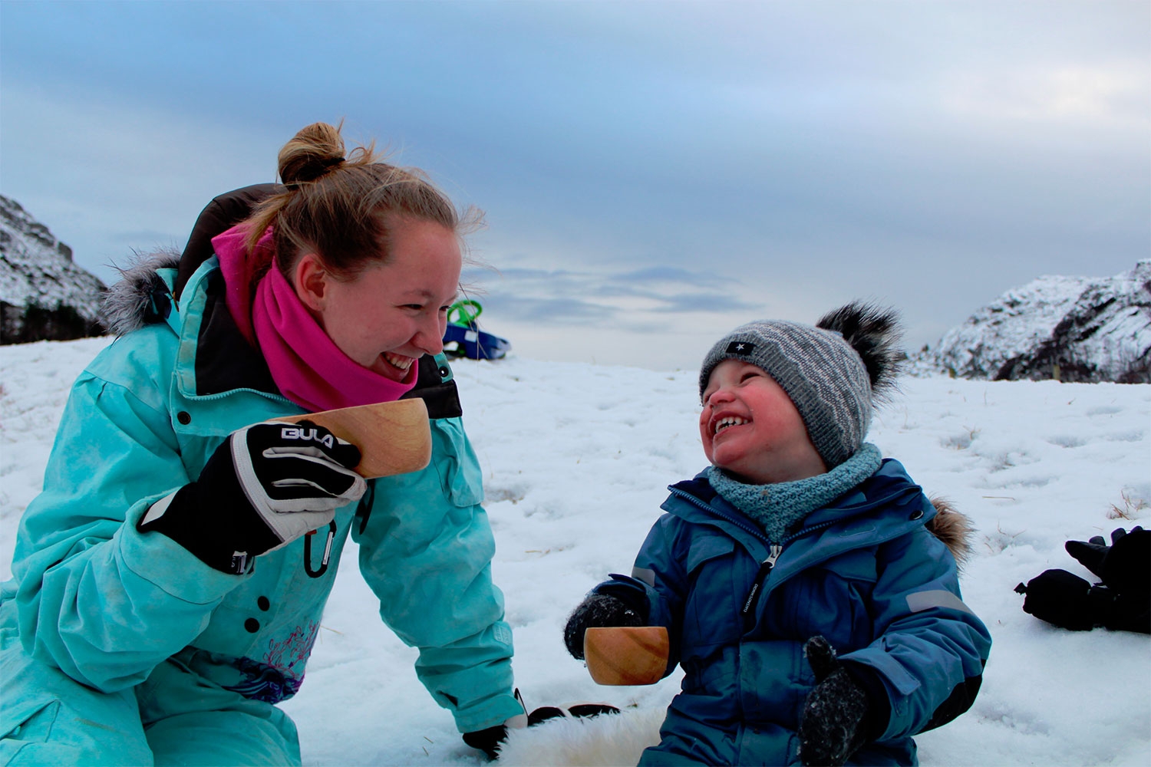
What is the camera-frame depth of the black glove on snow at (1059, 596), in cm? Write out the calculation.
Opposite edges: (1015, 588), (1093, 623)
Actual size across the line of sight ≈ 27.9 cm
Apparent size = √((1093 - 1015)² + (623 - 588)²) = 85 px
Focal length ≈ 820 px
Depth = focal length × actual size / apparent size = 820 × 27.9 / 85 = 269.2 cm
